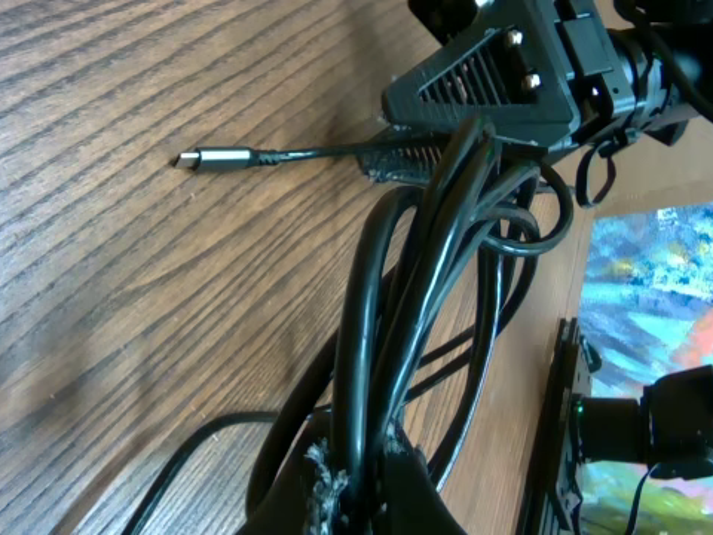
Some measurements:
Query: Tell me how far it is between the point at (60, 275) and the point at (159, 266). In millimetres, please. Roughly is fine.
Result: 33
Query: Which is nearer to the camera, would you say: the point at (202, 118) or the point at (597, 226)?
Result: point at (202, 118)
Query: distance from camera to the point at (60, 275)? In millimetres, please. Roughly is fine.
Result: 145
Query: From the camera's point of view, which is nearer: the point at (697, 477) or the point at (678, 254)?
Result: point at (697, 477)
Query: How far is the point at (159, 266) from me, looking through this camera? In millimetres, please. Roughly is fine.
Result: 172
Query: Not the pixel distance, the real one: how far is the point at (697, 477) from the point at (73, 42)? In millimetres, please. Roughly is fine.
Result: 519
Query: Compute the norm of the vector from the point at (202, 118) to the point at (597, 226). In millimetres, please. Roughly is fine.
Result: 943
